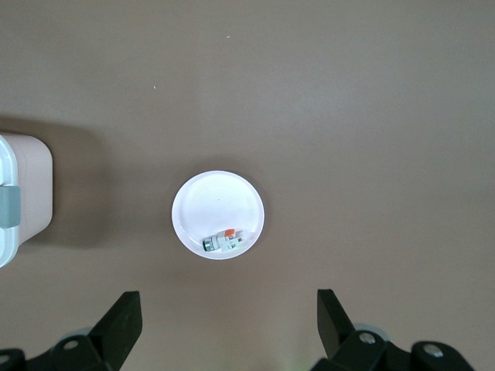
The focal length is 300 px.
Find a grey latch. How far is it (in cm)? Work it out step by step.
Pixel: (9, 193)
Endpoints: (10, 186), (10, 227)
Size in the image = 227 - 186 = 41 px
Real size ~ 6.4 cm
Depth = focal length * real size / size in the image = 300 * 6.4 / 41 = 46.8 cm
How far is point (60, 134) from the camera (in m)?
0.59
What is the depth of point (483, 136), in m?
0.59
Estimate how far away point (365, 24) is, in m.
0.55
